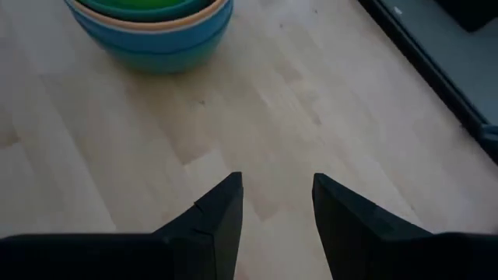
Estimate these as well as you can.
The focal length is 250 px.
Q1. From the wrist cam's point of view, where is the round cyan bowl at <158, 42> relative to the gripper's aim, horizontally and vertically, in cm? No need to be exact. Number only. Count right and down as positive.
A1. [-10, -6]

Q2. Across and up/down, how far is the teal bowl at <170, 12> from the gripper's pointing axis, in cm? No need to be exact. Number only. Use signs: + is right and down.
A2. [-8, -8]

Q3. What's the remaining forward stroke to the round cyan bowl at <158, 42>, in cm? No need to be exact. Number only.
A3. 15

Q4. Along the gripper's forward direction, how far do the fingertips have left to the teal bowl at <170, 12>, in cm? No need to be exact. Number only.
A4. 15

